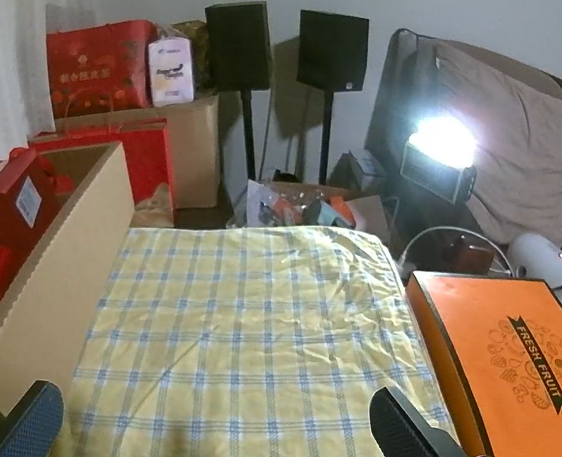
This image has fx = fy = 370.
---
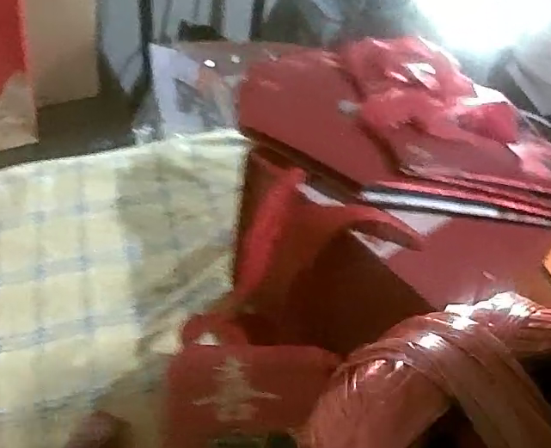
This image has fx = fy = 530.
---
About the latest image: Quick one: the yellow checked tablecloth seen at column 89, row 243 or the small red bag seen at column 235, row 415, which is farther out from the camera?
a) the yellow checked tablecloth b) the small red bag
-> a)
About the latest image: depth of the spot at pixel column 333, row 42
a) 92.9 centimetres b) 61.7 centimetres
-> a)
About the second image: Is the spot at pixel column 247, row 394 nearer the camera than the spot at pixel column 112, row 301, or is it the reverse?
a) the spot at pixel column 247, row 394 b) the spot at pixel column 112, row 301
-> a)
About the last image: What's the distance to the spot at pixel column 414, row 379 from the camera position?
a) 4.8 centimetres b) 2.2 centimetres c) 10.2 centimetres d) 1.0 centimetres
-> c)
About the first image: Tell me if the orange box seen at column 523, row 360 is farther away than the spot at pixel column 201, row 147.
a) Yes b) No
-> b)
